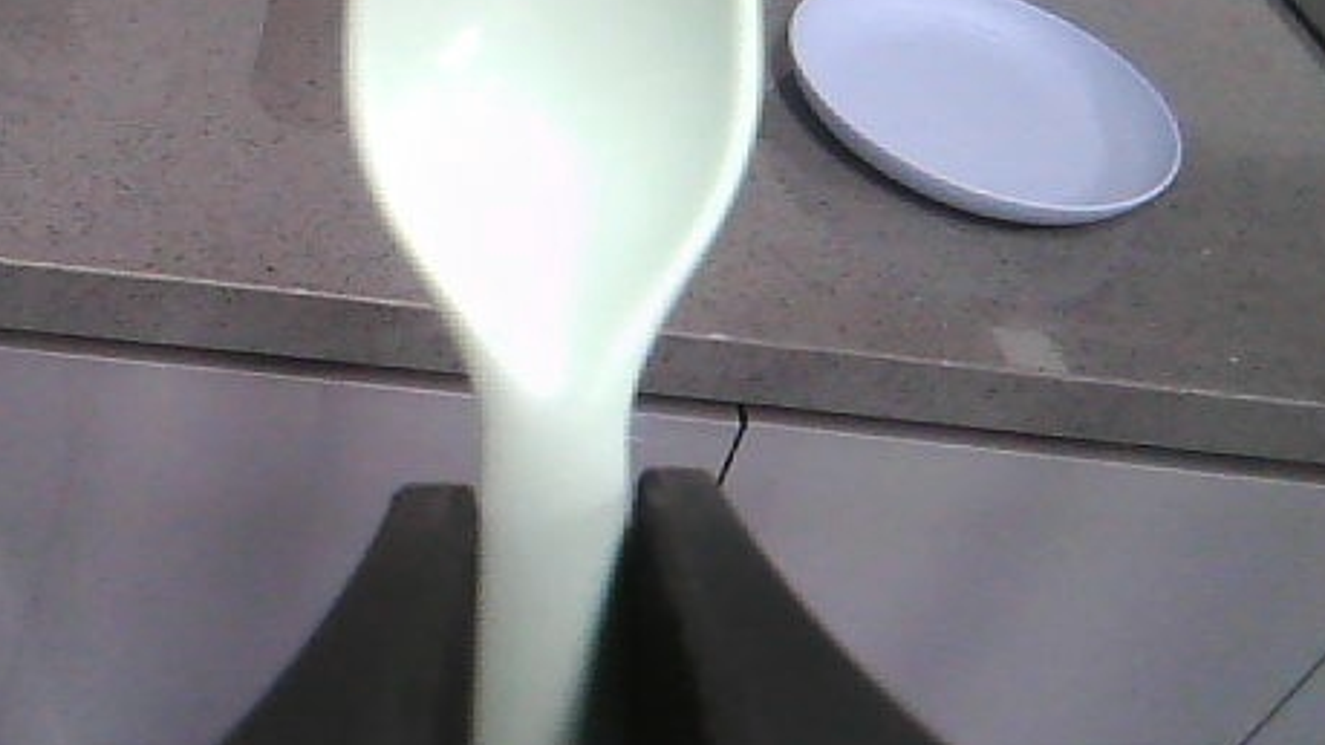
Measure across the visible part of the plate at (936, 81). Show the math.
Physical size ~ 22.1 cm
Edge pixels: (791, 19), (1168, 181)
Apparent size = sqrt((1168 - 791)**2 + (181 - 19)**2) = 410 px
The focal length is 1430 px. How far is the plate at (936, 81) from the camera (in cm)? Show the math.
Distance = focal length * physical size / apparent size = 1430 * 22.1 / 410 = 77.1 cm
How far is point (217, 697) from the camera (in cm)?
81.7
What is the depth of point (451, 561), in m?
0.100
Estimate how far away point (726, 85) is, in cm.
13.6
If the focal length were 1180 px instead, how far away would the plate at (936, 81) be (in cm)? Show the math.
Distance = focal length * physical size / apparent size = 1180 * 22.1 / 410 = 63.6 cm
